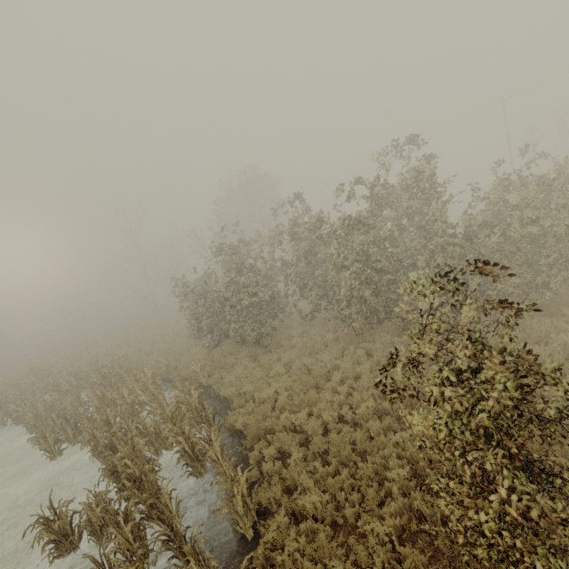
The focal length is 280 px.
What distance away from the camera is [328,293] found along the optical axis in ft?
48.1

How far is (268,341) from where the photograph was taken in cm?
1419

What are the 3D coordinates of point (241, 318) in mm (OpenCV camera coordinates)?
(-2233, 1773, 14734)

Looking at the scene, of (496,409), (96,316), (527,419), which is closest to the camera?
(496,409)

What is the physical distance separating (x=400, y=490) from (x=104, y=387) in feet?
53.8

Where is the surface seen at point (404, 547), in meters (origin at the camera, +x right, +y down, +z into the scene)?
(2.10, 4.58, 4.96)

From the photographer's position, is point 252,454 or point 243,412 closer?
point 252,454

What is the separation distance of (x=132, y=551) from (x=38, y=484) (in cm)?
823

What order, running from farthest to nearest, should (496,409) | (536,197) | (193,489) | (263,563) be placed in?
(536,197)
(193,489)
(263,563)
(496,409)

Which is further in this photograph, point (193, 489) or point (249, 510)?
point (193, 489)

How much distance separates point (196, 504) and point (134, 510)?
1690 mm

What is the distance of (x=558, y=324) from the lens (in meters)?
8.84

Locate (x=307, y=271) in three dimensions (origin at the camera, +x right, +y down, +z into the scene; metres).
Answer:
(1.21, -0.69, 15.20)

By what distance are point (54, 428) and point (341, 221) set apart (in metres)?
15.0

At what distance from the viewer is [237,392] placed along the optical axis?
456 inches

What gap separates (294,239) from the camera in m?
14.0

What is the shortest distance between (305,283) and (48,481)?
46.2ft

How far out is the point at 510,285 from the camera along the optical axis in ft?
32.5

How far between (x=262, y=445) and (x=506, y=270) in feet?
24.9

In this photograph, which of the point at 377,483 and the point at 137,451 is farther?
the point at 137,451

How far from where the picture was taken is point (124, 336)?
2970cm
